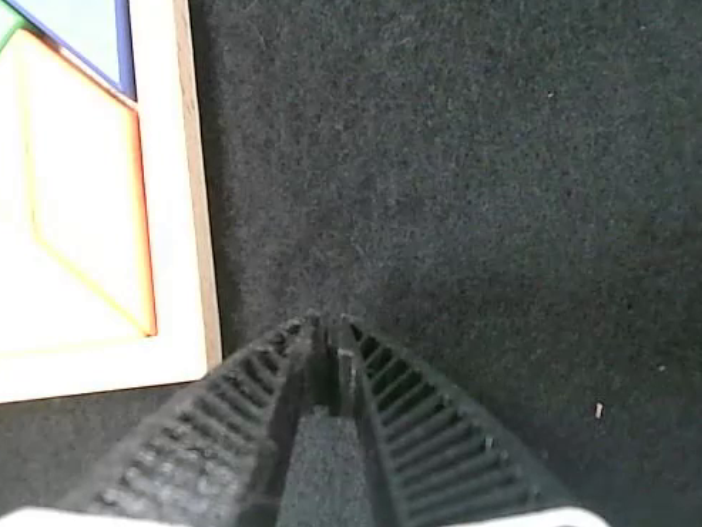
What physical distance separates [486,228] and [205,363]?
65 millimetres

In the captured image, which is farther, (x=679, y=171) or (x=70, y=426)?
(x=70, y=426)

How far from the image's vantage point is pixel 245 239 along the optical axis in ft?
0.463

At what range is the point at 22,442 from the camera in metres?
0.152

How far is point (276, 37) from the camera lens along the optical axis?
0.460 feet

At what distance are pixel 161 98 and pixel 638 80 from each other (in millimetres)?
100

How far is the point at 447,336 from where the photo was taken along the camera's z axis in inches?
5.17

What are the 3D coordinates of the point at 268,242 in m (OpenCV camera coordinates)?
(-0.018, -0.004, 0.140)

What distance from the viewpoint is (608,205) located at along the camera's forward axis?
0.407 ft

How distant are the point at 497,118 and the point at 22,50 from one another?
0.357 feet

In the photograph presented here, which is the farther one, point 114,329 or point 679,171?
point 114,329

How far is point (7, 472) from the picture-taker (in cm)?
15.2

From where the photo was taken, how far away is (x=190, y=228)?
0.140 meters

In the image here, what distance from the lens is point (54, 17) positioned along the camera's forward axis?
0.149 m

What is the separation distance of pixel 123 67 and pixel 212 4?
24 mm

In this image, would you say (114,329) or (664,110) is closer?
(664,110)

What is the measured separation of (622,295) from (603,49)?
0.049 metres

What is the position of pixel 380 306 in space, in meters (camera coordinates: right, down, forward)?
(0.006, 0.009, 0.134)

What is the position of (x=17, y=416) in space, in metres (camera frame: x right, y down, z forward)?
(-0.075, 0.035, 0.152)

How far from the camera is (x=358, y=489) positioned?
5.33 inches

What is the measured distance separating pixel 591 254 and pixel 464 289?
0.086 feet
